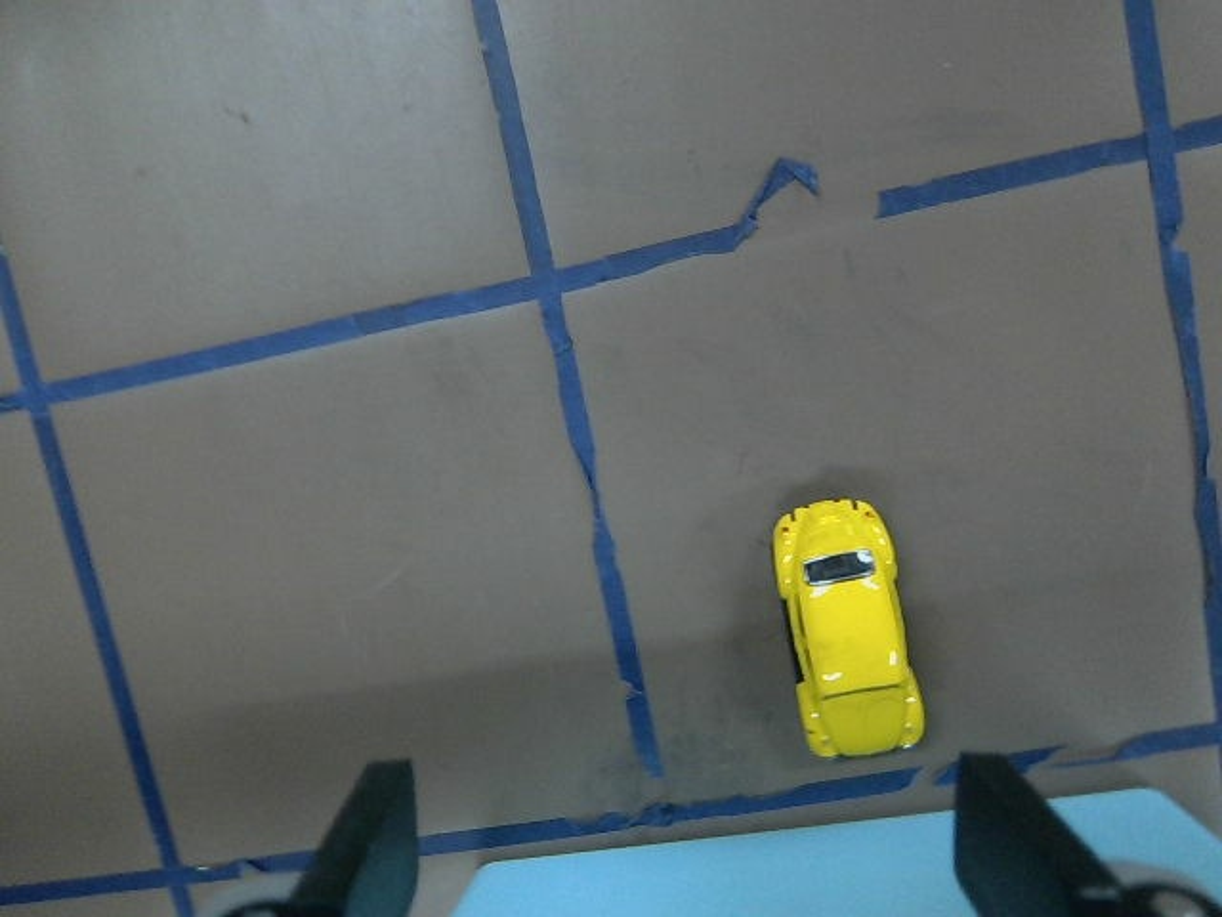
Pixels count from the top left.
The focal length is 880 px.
will need to grip the car, how wide is it
Answer in centimetres. 4.4
Need the car's length. Answer in centimetres. 10.1
